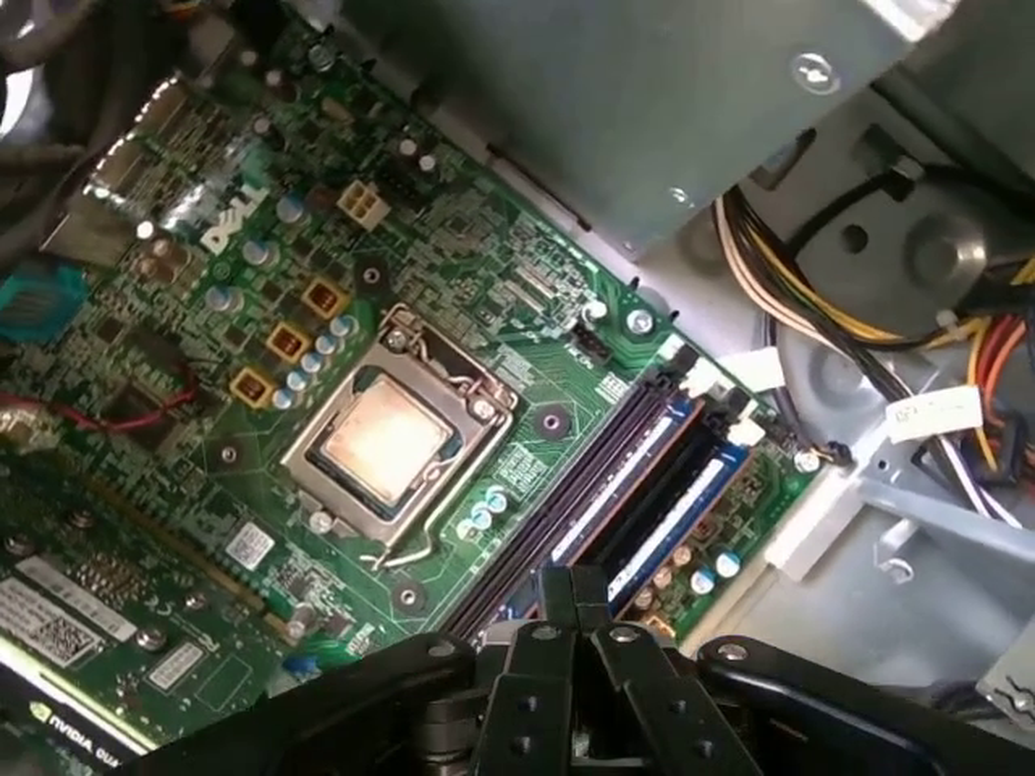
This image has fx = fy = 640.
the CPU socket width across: 5.1 cm
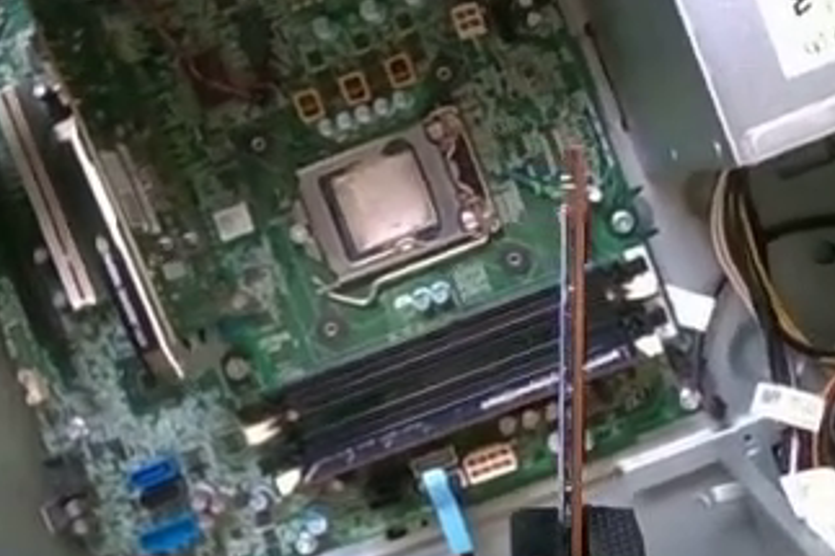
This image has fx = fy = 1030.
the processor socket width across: 6.5 cm
